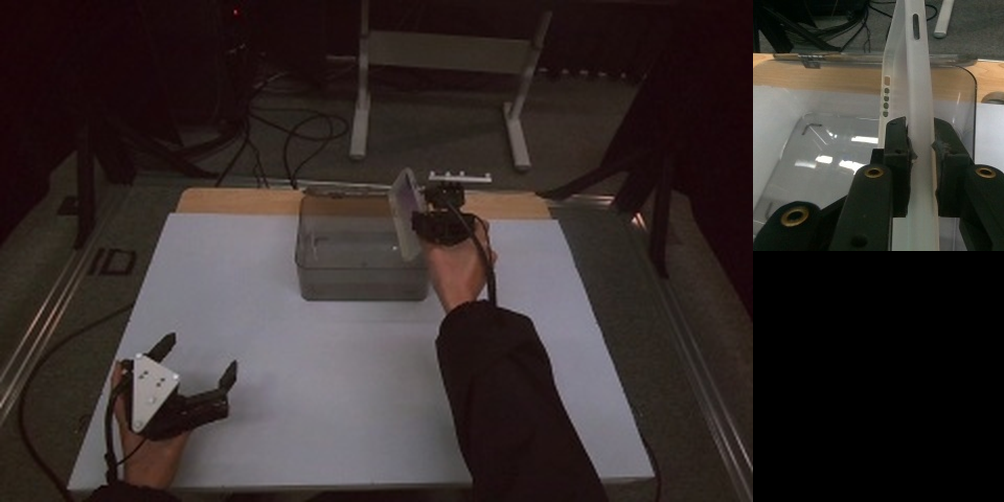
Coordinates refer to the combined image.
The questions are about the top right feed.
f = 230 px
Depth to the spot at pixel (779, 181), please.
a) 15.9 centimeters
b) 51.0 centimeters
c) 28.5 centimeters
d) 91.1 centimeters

c

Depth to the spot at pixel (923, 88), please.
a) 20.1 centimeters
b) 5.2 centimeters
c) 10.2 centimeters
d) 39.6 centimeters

c

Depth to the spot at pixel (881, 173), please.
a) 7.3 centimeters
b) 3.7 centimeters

a

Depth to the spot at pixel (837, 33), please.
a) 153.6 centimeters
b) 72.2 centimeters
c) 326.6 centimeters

a

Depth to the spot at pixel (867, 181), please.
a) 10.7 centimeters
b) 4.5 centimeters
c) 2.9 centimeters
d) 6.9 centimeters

d

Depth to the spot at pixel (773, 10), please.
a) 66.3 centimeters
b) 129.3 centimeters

b

